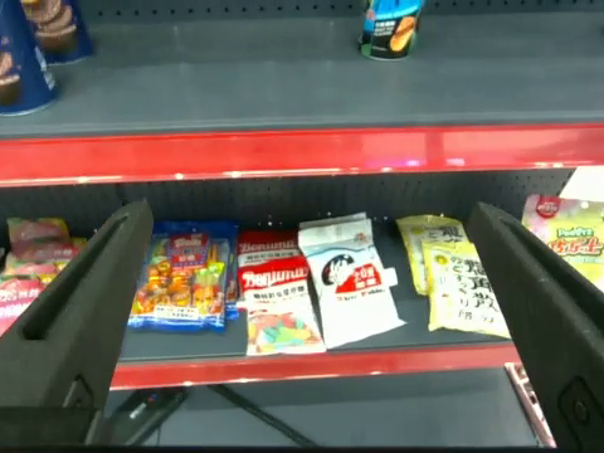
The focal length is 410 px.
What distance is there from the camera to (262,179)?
77.9 cm

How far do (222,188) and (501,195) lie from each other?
570mm

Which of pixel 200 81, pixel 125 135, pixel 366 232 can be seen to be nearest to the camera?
pixel 125 135

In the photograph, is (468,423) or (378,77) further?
(468,423)

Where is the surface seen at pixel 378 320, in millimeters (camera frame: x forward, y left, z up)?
(692, -126, -157)

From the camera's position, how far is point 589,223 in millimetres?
657

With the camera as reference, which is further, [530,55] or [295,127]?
[530,55]

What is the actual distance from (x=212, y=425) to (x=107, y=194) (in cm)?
58.2

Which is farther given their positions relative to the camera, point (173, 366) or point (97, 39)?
point (173, 366)

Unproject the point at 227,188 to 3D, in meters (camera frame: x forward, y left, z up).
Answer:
(0.788, 0.144, 0.073)

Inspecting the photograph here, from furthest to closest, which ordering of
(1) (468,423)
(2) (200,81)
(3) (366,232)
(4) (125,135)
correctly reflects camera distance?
(1) (468,423), (3) (366,232), (2) (200,81), (4) (125,135)

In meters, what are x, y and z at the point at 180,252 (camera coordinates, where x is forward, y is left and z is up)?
(0.744, 0.222, -0.048)

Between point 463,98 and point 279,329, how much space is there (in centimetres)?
43.7

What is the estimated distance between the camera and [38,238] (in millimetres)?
767

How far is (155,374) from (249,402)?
41.2cm

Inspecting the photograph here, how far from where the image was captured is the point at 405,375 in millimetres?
1060

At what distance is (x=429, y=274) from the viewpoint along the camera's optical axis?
29.80 inches

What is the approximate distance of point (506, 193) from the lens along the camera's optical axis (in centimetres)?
86.6

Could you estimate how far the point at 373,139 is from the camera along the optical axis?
0.373 metres

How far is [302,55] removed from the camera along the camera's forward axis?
48.3 centimetres

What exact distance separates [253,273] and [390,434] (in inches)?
21.86

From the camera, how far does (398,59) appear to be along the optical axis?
47.9 cm

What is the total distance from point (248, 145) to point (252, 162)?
1.6 cm
